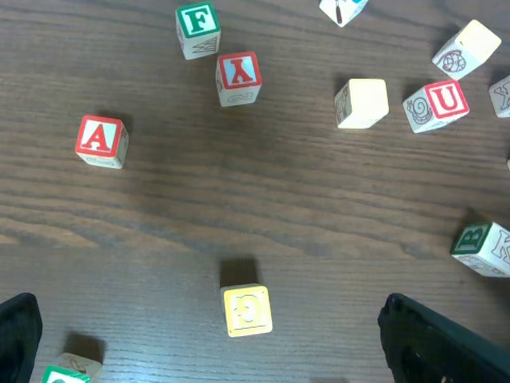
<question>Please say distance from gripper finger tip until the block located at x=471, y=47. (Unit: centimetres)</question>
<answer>The block located at x=471, y=47 is 32.5 centimetres away.</answer>
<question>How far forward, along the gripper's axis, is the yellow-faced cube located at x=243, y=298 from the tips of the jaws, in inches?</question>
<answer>It's 4.2 inches.</answer>
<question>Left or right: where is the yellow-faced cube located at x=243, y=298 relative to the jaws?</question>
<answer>It's right for the yellow-faced cube located at x=243, y=298.</answer>
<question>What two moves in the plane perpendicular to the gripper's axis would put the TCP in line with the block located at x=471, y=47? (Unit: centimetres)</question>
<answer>To center the block located at x=471, y=47 on the tool axis, the gripper moves 21.7 centimetres to the right and 5.5 centimetres up.</answer>
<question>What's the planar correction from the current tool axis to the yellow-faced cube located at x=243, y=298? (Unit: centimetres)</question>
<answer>Move 2.5 centimetres to the right and 9.5 centimetres down.</answer>
